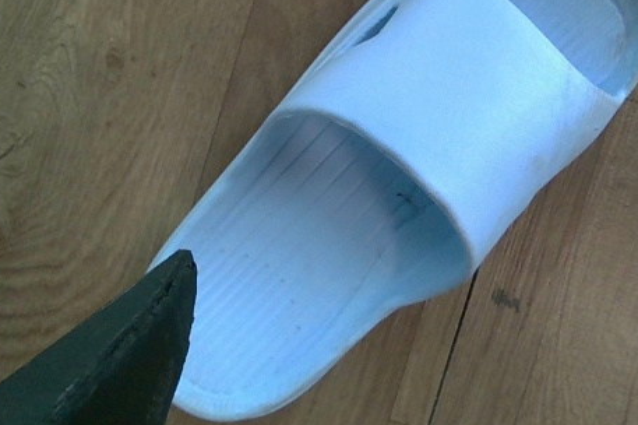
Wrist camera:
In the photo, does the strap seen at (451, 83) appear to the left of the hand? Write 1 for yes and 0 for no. 0
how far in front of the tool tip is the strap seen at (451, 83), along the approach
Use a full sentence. The gripper's remaining advance to be level with the strap seen at (451, 83) is 3.8 in.
